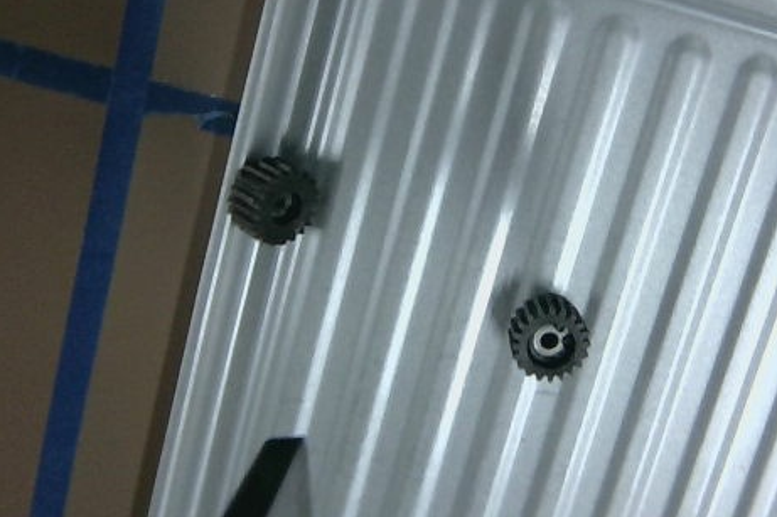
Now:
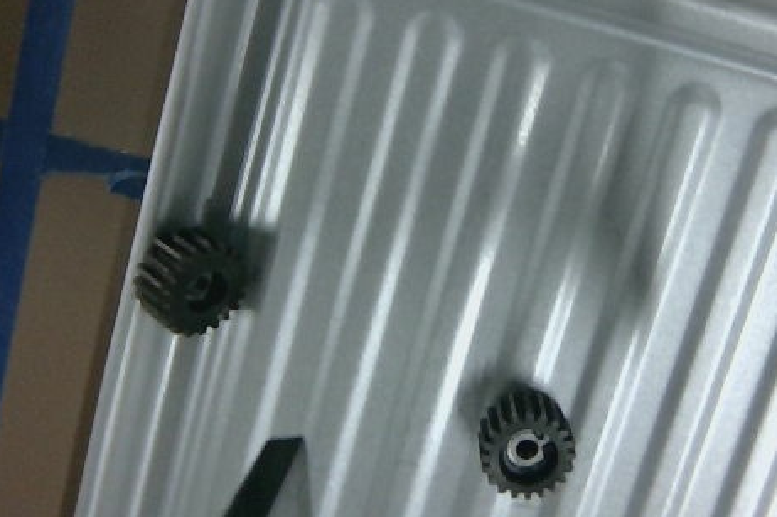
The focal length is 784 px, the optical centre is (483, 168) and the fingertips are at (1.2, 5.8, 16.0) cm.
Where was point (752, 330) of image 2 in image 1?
[736, 242]
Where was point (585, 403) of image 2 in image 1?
[597, 303]
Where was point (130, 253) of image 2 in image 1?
[223, 178]
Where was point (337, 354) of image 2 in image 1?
[391, 265]
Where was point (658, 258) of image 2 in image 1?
[657, 182]
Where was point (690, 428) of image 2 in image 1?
[684, 325]
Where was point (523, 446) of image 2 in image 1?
[546, 338]
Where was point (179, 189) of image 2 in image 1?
[262, 125]
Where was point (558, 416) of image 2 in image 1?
[575, 314]
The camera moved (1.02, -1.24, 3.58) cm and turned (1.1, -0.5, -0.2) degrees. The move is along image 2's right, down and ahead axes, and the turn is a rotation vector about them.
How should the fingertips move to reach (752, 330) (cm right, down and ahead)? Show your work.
In image 1: (736, 242)
Lens distortion: small
Corrected for the turn = (736, 242) rotated by (-1.1, 0.5, 0.2) degrees = (744, 258)
Disparity in y = 258 − 330 = -72 px
Pixels from centre = 258 − 168 = 90 px
Depth = (focal length × move down − pixels from centre × move ahead) ÷ disparity = (784 × (-1.24) − 90 × 3.58) ÷ (-72) = (-972.16 − 322.2) ÷ (-72) = -1294.36 ÷ (-72) = 18.0 cm
Right of the camera = (x − centre x) × depth ÷ focal length = (752 − 483) × 18.0 ÷ 784 = 6.2 cm
Down from the camera = (y − centre y) × depth ÷ focal length = (330 − 168) × 18.0 ÷ 784 = 3.7 cm
From the fingertips = (right, down, depth) − fingertips = (6.2, 3.7, 18.0) − (1.2, 5.8, 16.0) = (5.0, -2.1, 2.0) cm
Between the fingers? no
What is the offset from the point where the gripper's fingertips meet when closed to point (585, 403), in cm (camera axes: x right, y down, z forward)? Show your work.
In image 1: (597, 303)
Lens distortion: small
Corrected for the turn = (597, 303) rotated by (-1.1, 0.5, 0.2) degrees = (604, 319)
Disparity in y = 319 − 403 = -84 px
Pixels from centre = 319 − 168 = 151 px
Depth = (focal length × move down − pixels from centre × move ahead) ÷ disparity = (784 × (-1.24) − 151 × 3.58) ÷ (-84) = (-972.16 − 540.58) ÷ (-84) = -1512.74 ÷ (-84) = 18.0 cm
Right of the camera = (x − centre x) × depth ÷ focal length = (585 − 483) × 18.0 ÷ 784 = 2.3 cm
Down from the camera = (y − centre y) × depth ÷ focal length = (403 − 168) × 18.0 ÷ 784 = 5.4 cm
From the fingertips = (right, down, depth) − fingertips = (2.3, 5.4, 18.0) − (1.2, 5.8, 16.0) = (1.1, -0.4, 2.0) cm
Between the fingers? no
